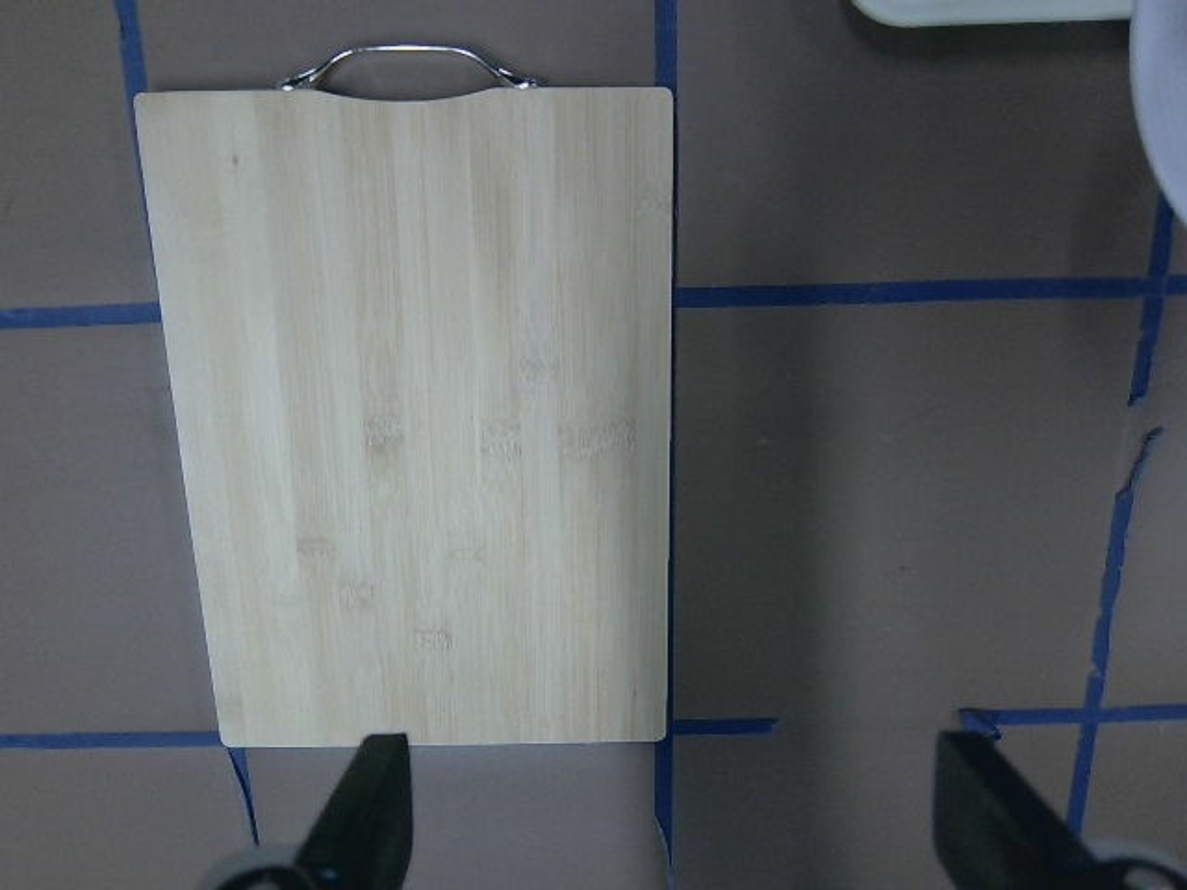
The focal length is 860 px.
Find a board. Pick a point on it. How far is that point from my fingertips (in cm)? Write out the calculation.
Where the fingertips would meet: pixel (665, 756), depth: about 16.0 cm
Board: pixel (418, 292), depth: about 40.4 cm
Ahead = object depth - fingertip depth = 40.4 - 16.0 = 24.4 cm
Right of the fingertips: about -9.7 cm
Down from the fingertips: about -13.1 cm
Distance = sqrt(ahead^2 + right^2 + down^2) = sqrt(24.4^2 + (-9.7)^2 + (-13.1)^2) = 29.3 cm
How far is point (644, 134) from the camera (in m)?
0.390
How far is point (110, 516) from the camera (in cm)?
44.5
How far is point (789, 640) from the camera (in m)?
0.467
